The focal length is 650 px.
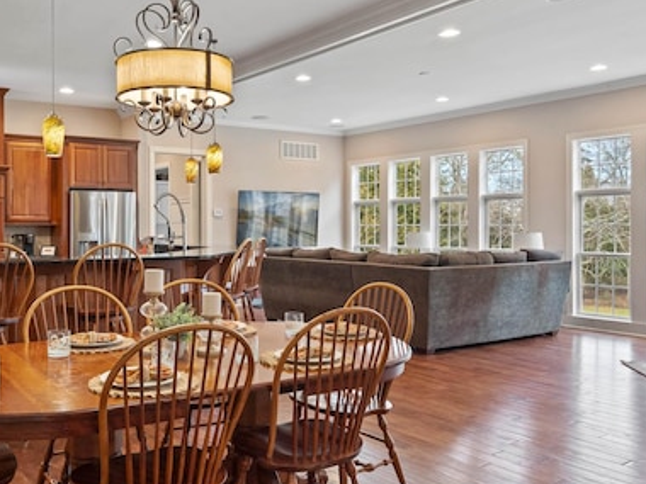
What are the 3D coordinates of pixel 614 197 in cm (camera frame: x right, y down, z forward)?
(327, -50, 777)

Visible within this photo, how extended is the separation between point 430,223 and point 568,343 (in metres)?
3.21

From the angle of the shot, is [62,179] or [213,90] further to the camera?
[62,179]

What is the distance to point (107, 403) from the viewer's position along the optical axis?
1.85 metres

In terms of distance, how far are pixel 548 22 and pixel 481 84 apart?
2.23 metres

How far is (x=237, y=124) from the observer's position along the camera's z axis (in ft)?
31.7

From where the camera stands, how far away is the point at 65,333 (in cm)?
253

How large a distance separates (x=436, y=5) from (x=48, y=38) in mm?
3184

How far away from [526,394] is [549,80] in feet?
13.1

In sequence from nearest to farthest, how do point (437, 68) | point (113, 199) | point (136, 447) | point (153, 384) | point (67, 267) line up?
point (153, 384) < point (136, 447) < point (67, 267) < point (437, 68) < point (113, 199)

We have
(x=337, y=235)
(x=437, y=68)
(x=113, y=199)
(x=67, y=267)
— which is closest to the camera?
(x=67, y=267)

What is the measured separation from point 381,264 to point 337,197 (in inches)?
180

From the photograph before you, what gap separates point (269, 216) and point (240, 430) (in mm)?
7606

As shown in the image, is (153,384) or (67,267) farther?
(67,267)

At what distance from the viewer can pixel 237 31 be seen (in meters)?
5.44

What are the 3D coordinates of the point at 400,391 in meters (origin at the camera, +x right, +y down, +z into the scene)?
(0.55, 1.09, 4.81)

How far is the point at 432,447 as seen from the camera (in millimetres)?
3653

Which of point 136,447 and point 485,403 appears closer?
point 136,447

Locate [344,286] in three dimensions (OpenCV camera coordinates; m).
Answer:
(0.21, 0.46, 6.83)

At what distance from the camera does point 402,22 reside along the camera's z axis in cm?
488

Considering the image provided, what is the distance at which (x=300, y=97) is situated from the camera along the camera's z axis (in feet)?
26.1

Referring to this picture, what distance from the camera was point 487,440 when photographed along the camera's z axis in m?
3.79

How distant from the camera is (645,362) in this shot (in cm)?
593
